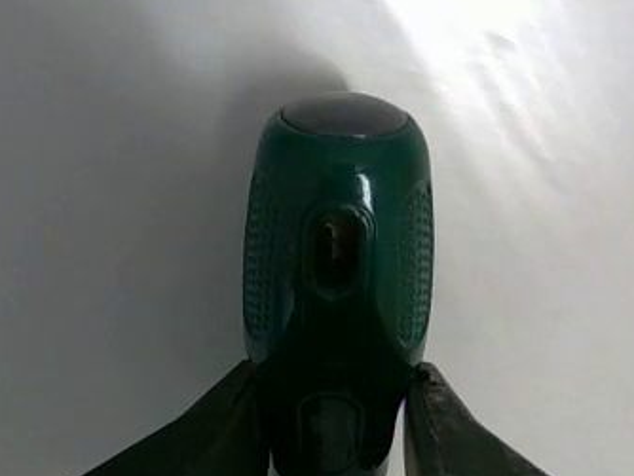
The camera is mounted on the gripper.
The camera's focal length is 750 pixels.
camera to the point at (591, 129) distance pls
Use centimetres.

13.7 cm.

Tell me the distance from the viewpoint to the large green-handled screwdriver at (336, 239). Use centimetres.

10.6 cm.

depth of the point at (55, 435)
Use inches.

5.7 in.

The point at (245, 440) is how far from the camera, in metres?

0.120 m.

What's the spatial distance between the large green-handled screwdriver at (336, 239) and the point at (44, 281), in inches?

2.2 in.

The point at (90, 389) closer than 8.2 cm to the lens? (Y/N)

N.

